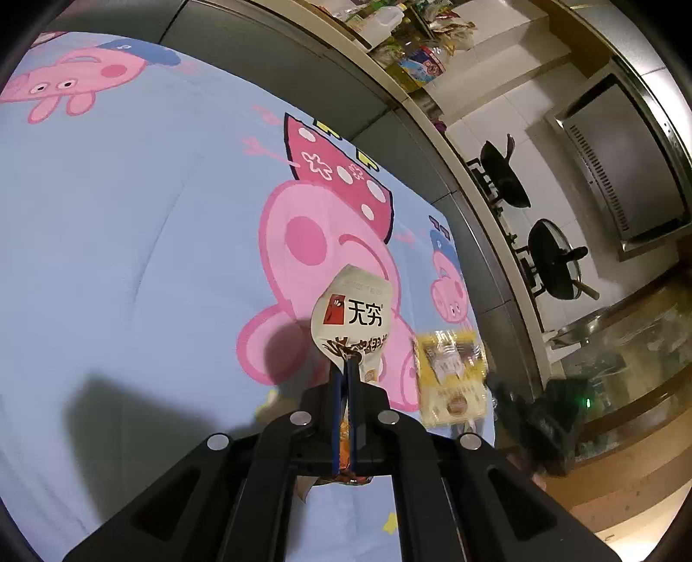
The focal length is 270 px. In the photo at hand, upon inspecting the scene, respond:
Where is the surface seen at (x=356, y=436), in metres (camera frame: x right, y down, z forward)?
(0.004, 0.042, 0.072)

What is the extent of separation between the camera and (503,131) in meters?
0.95

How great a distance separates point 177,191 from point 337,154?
0.24 metres

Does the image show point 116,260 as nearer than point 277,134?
Yes

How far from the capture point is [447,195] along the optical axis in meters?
0.74

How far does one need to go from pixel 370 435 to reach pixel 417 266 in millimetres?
318

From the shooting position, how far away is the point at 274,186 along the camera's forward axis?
0.21 m

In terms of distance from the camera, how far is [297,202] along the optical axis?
8.87 inches

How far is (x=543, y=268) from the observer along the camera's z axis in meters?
0.72

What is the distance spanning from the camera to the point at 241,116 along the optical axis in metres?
0.21

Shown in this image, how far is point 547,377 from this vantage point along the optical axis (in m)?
0.63

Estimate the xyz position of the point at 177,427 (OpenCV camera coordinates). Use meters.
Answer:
(-0.081, 0.065, 0.100)

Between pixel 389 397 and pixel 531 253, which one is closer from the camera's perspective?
pixel 389 397

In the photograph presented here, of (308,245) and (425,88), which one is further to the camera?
(425,88)

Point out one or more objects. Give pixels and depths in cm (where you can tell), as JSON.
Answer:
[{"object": "yellow packet", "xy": [452, 376]}, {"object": "cream snack wrapper", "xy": [353, 314], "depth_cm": 13.3}, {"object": "blue cartoon-pig cloth", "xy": [130, 216], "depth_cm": 11.2}]

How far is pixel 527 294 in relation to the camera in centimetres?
64.8

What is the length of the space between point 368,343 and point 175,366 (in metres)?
0.10

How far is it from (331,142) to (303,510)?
16.00 inches
